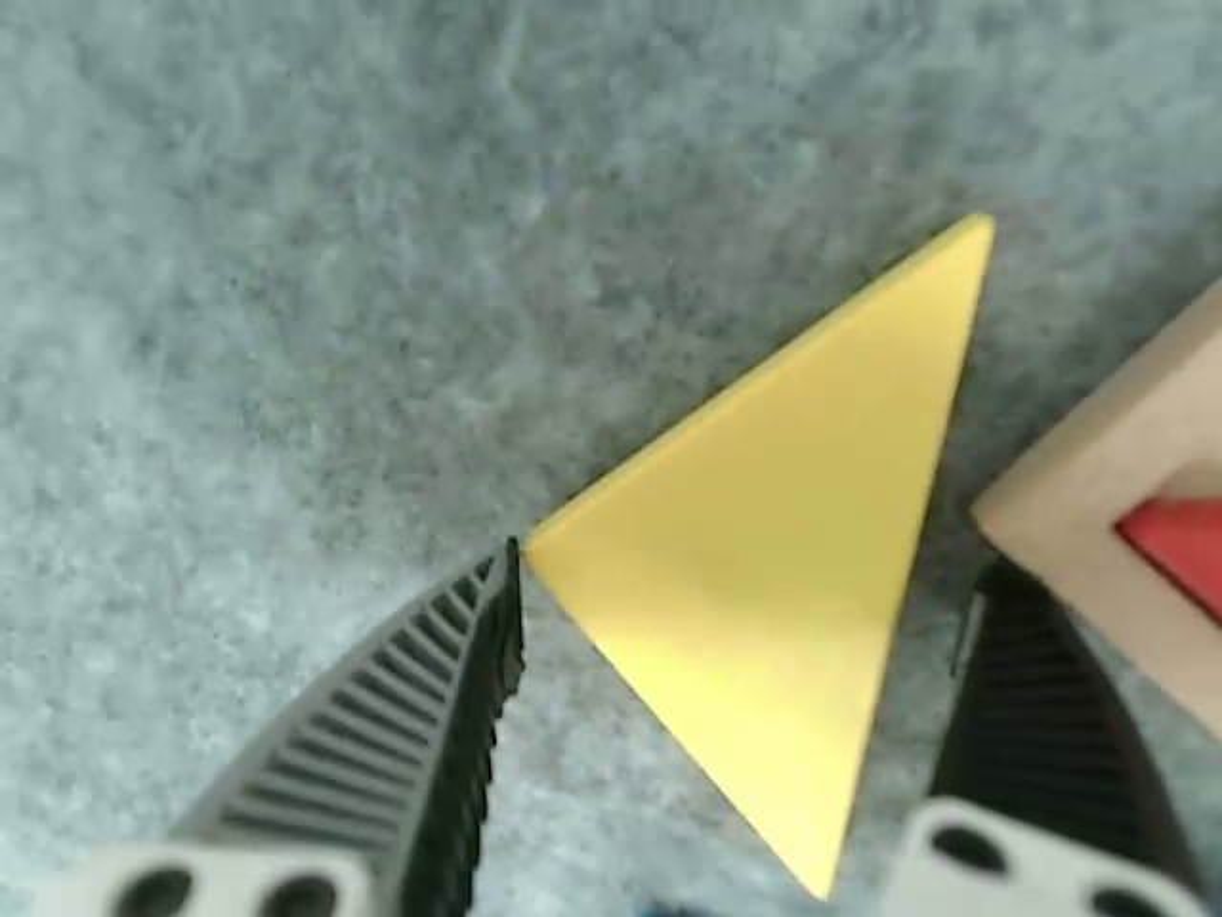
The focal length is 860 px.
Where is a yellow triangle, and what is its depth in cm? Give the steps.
Position in the image: (783, 554)
Edges: (600, 480), (913, 559)
Span in pixels = √((913 − 600)² + (559 − 480)²) = 323 px
Physical span ≈ 4.7 cm
Depth = focal length × physical span ÷ span in pixels = 860 × 4.7 ÷ 323 = 12.5 cm
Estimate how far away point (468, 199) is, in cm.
12.3
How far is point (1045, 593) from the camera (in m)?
0.114
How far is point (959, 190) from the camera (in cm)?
11.6
